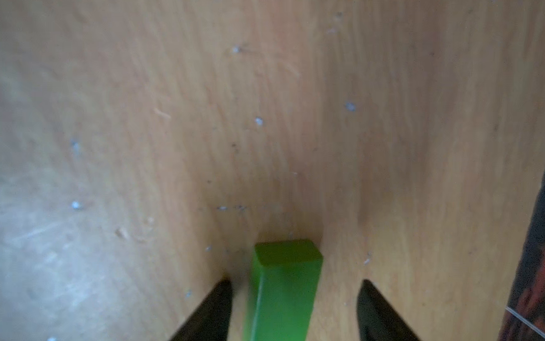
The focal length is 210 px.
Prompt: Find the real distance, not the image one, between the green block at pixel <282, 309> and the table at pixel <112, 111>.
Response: About 0.091m, straight-line.

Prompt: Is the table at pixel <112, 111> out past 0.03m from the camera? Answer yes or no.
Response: Yes.

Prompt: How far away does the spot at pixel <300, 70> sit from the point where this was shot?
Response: The spot at pixel <300, 70> sits about 0.079m away.

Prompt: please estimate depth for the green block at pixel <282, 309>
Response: It's roughly 0.088m from the lens.

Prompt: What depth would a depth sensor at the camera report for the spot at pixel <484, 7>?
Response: Looks like 0.096m.

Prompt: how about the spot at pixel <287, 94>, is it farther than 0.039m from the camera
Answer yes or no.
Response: Yes.

